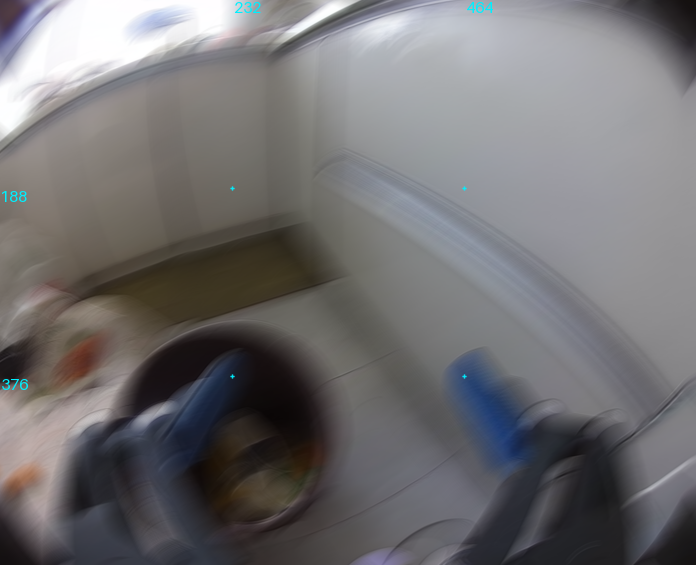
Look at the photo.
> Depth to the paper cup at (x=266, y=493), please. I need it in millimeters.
Approx. 296mm
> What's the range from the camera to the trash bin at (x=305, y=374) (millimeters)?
Approx. 283mm
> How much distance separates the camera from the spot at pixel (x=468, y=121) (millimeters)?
Approx. 241mm
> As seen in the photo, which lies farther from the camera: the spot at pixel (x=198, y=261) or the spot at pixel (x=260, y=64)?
The spot at pixel (x=198, y=261)
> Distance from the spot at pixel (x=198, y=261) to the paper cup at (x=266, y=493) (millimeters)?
Approx. 855mm
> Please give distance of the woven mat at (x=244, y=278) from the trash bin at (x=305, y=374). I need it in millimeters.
Approx. 647mm
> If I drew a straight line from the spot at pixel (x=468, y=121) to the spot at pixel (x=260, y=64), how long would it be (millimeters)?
Approx. 776mm
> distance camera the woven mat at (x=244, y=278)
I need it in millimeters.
Approx. 846mm
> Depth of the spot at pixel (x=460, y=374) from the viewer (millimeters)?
Approx. 103mm
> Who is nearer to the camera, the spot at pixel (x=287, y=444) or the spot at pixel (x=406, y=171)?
The spot at pixel (x=406, y=171)
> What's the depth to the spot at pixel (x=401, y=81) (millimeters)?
Approx. 301mm
